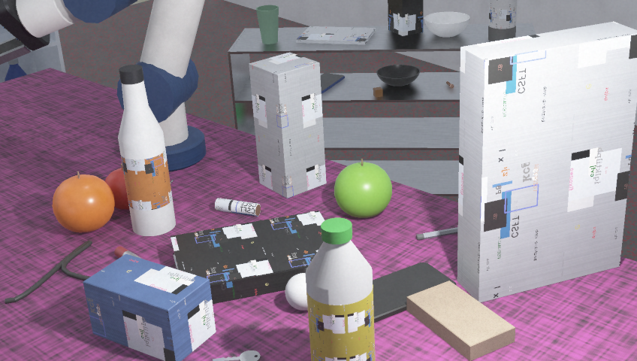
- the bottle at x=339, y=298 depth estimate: 85.4 centimetres.
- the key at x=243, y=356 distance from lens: 95.8 centimetres.
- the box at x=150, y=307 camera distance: 93.9 centimetres.
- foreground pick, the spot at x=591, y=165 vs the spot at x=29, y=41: The spot at x=591, y=165.
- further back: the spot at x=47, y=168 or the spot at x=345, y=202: The spot at x=47, y=168.
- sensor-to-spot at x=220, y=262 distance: 109.4 centimetres.
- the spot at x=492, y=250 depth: 100.7 centimetres.
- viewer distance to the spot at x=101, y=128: 160.3 centimetres.
